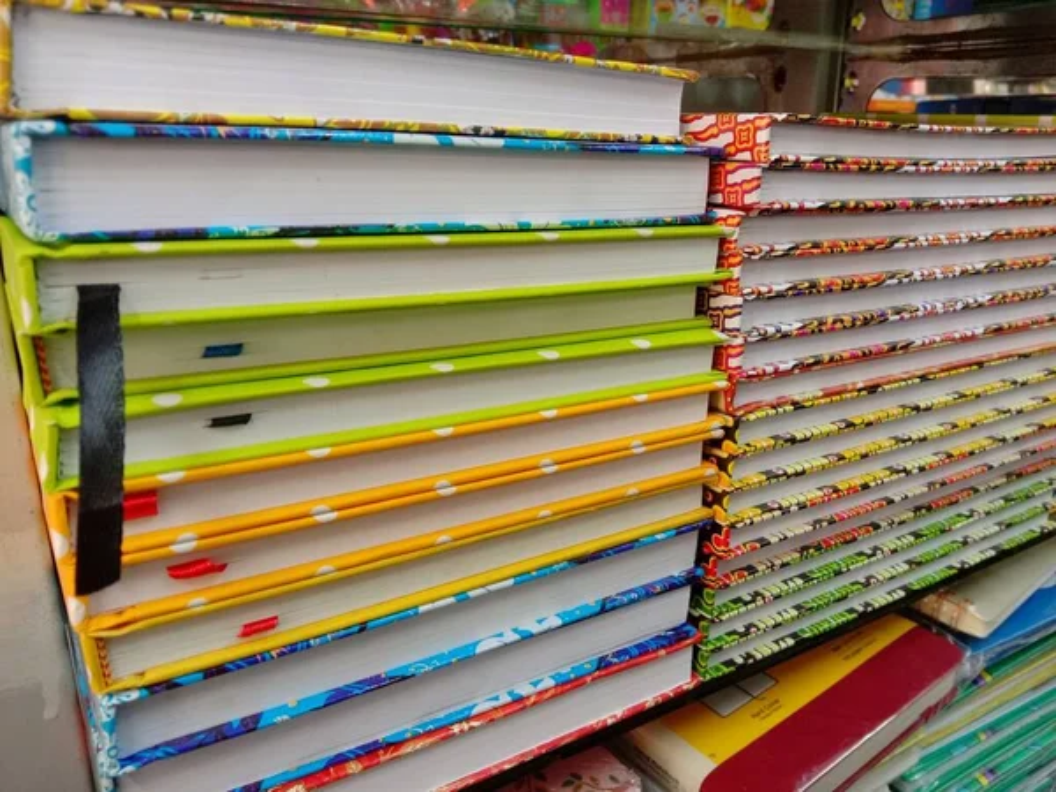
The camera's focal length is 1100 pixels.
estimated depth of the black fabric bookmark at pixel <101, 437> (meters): 0.217
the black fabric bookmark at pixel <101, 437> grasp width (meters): 0.008
